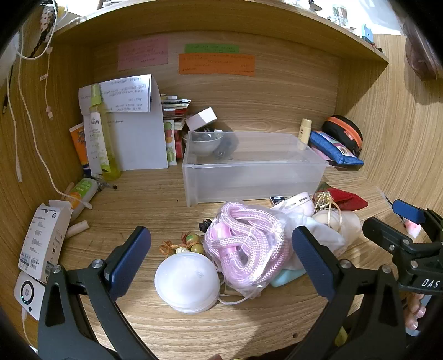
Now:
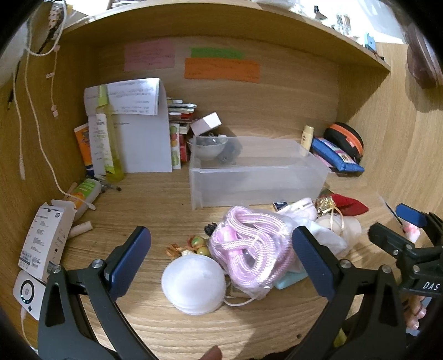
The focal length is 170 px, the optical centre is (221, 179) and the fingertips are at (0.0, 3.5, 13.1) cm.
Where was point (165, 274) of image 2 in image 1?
[158, 272]
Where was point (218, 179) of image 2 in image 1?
[213, 175]
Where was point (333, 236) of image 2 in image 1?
[330, 233]
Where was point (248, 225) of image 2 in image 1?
[242, 221]
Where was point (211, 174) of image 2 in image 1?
[206, 169]
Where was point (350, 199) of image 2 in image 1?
[348, 193]
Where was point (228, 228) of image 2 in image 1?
[222, 225]
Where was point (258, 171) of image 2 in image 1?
[255, 166]
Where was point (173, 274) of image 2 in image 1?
[166, 272]
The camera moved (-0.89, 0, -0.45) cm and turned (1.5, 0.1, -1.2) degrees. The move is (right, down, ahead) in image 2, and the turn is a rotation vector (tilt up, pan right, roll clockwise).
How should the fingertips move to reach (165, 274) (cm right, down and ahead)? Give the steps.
In image 1: (158, 272)
Lens distortion: too large to triangulate
Depth ≈ 14.7 cm
Right of the camera ≈ -5.7 cm
Down from the camera ≈ 9.7 cm
Offset = (right, down, depth) - fingertips = (-5.7, 9.7, 14.7) - (0.0, 3.5, 13.1) = (-5.7, 6.2, 1.6) cm
Would the fingertips close on that exact spot? no
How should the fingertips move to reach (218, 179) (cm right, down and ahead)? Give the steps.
In image 1: (213, 175)
Lens distortion: small
Corrected for the turn = (213, 175) rotated by (-1.5, -0.1, 1.2) degrees = (213, 179)
Parallax in x = 213 - 218 = -5 px, too small to triangulate
Depth ≈ 25.7 cm
Right of the camera = (x - centre x) × depth / focal length = (218 - 221) × 25.7 / 170 = -0.5 cm
Down from the camera = (y - centre y) × depth / focal length = (179 - 179) × 25.7 / 170 = 0.0 cm
Offset = (right, down, depth) - fingertips = (-0.5, 0.0, 25.7) - (0.0, 3.5, 13.1) = (-0.5, -3.5, 12.6) cm
Would the fingertips close on that exact spot? no
